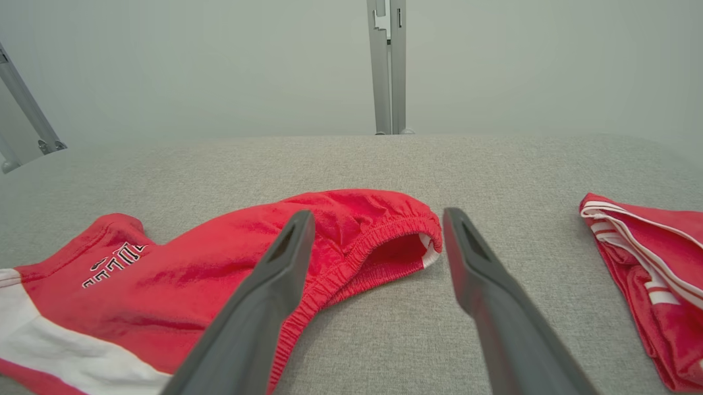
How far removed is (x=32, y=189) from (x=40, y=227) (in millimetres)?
137

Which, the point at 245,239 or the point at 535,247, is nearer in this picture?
the point at 245,239

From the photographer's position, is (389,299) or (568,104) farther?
(568,104)

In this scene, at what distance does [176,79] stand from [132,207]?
559 mm

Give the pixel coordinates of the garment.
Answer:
(208, 266)

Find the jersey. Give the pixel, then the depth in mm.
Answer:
(689,273), 207 mm

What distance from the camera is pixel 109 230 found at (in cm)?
31.1

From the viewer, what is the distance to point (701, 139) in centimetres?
66.1

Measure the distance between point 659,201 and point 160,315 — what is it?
45.3cm

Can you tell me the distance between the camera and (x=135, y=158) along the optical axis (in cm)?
49.7

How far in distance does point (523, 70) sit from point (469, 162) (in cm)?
40.9

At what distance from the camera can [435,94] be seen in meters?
0.73

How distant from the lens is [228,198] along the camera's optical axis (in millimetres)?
371

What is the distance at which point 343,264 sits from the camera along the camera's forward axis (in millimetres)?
249

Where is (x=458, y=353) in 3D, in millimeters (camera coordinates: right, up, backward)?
(71, -103, -213)

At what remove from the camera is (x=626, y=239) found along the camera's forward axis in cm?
24.1

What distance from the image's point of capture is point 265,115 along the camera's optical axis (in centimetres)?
82.4

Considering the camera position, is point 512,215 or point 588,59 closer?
point 512,215

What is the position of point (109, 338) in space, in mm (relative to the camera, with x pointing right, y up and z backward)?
(-162, -94, -220)
